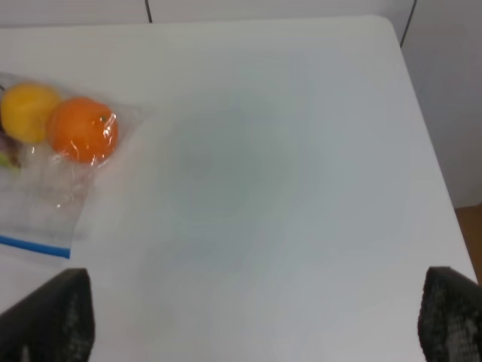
[INFO] fingertips → the orange at (x=85, y=128): 43 centimeters
